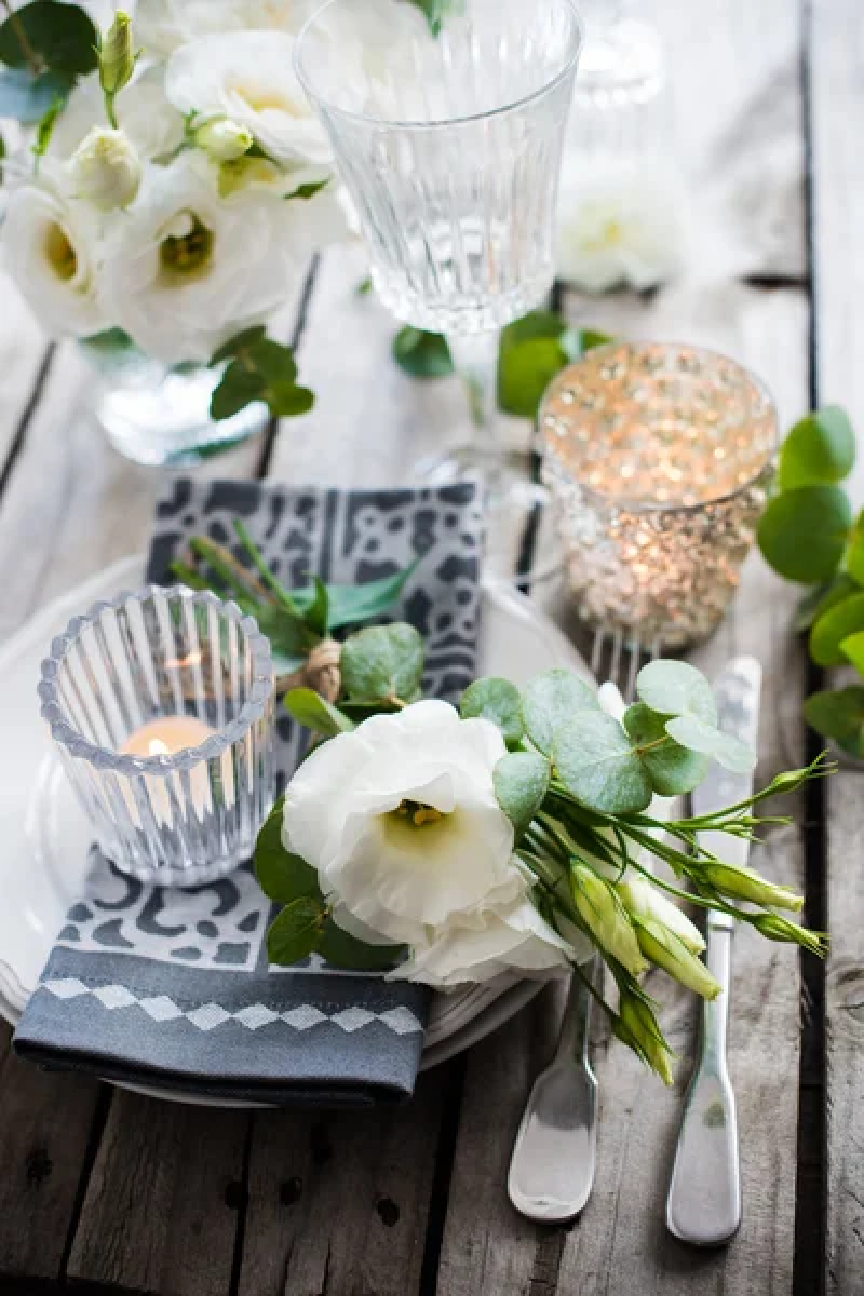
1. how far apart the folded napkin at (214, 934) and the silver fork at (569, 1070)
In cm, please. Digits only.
11.6
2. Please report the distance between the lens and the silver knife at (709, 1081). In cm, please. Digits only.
64.3
